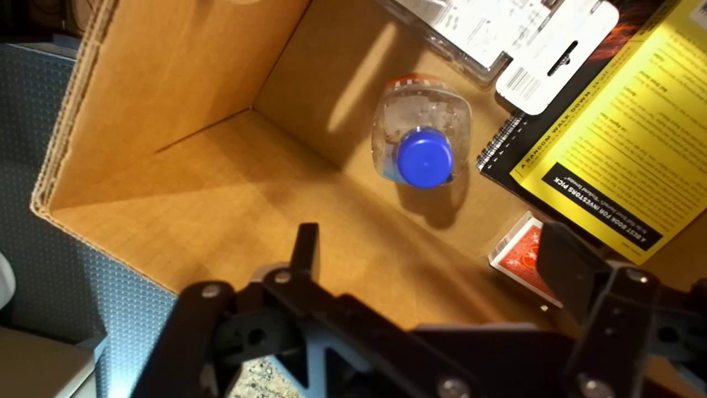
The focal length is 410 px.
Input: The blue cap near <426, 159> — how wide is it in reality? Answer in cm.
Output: 3.0 centimeters
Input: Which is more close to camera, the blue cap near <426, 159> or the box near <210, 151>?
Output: The blue cap, I think.
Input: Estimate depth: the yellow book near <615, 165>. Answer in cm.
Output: 34.3 centimeters from the camera.
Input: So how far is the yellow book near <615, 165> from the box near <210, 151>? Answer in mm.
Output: That's roughly 325 millimeters.
